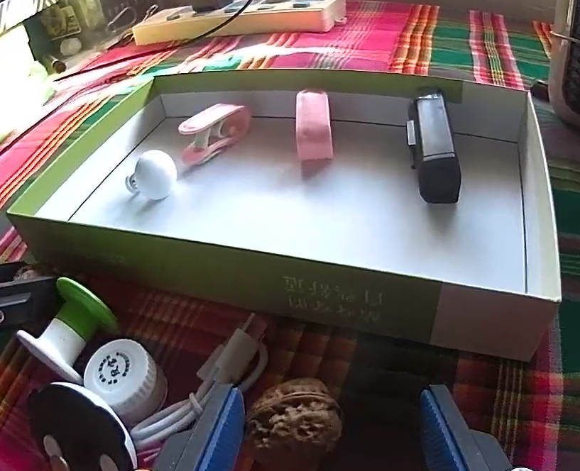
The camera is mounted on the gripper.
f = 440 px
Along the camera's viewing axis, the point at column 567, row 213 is 7.2 in out.
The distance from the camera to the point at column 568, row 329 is 5.5 in.
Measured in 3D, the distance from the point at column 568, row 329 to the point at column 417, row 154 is 4.0 in.
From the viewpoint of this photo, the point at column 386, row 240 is 7.3 in away.
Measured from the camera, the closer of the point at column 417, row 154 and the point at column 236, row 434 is the point at column 236, row 434.
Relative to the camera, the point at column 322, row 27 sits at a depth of 16.1 in.
